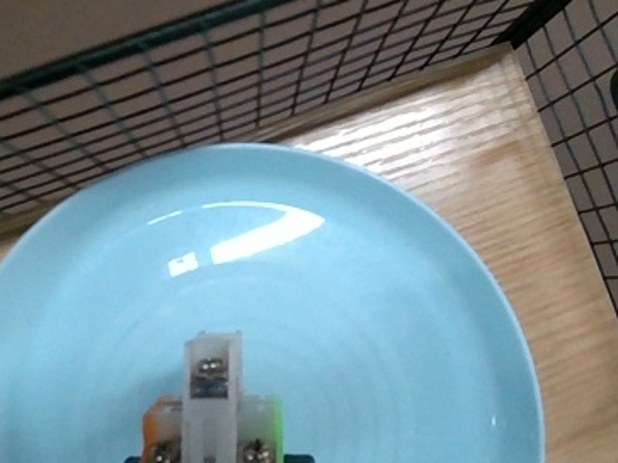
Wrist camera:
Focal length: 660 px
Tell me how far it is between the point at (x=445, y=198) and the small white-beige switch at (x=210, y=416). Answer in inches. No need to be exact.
approximately 5 in
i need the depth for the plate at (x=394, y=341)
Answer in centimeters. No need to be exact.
approximately 22 cm
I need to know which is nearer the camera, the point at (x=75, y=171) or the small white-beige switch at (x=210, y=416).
the small white-beige switch at (x=210, y=416)
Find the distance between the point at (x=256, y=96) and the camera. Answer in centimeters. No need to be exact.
approximately 20 cm
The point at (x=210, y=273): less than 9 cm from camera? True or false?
false
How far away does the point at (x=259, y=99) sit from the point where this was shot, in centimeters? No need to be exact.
approximately 20 cm
